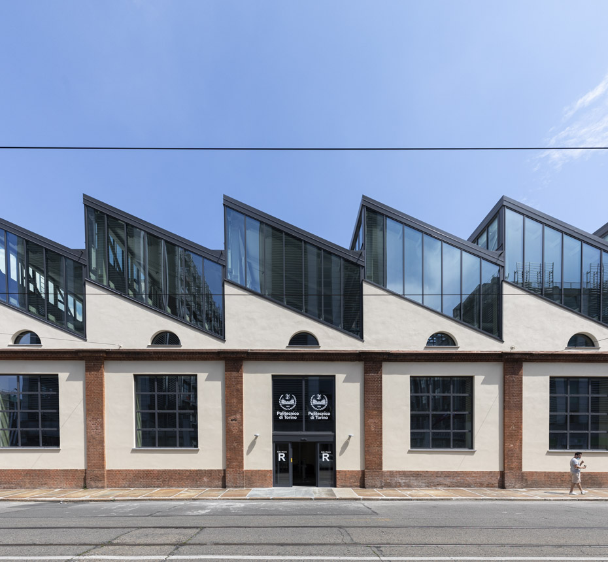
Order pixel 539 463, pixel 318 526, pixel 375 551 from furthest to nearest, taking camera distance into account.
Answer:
pixel 539 463 > pixel 318 526 > pixel 375 551

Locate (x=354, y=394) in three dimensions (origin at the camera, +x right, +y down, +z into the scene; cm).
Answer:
(229, 521, 1795)

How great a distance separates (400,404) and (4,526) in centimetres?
1462

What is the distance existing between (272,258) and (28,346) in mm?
11953

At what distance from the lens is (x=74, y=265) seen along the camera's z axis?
1869 cm

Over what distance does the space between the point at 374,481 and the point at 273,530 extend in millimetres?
8232

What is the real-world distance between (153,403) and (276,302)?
7330 millimetres

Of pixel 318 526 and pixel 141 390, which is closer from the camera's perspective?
pixel 318 526

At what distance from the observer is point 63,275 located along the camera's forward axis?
61.1 ft

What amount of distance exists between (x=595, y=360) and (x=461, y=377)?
19.9ft

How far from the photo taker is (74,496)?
1606 centimetres

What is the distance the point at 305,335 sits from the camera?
60.4ft

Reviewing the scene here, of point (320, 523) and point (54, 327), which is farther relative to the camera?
point (54, 327)

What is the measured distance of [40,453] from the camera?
17.6 metres

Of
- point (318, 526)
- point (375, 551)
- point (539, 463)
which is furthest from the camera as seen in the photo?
point (539, 463)

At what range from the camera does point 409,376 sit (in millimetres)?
18062

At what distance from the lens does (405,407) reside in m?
17.9

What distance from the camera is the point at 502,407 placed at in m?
17.9

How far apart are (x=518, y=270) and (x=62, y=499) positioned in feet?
72.5

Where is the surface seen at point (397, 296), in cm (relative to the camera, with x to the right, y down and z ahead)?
(438, 74, 1845)

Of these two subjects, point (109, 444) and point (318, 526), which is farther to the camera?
point (109, 444)

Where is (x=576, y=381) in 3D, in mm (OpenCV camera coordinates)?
(12581, 4621, 18125)

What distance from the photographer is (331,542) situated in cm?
948
